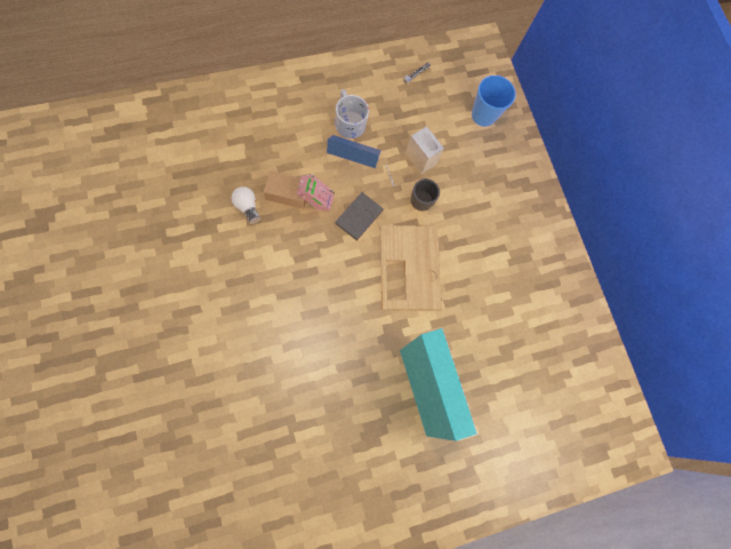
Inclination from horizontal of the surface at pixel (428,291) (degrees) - 0°
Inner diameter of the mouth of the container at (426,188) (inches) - 2 inches
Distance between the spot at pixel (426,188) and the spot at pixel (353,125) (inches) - 8 inches
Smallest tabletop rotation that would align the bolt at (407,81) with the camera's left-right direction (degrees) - 41°
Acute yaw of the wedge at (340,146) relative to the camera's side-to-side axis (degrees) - 17°
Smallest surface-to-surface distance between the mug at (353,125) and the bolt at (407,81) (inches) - 5 inches
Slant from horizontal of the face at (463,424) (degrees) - 0°
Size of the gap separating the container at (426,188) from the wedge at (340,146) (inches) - 4 inches
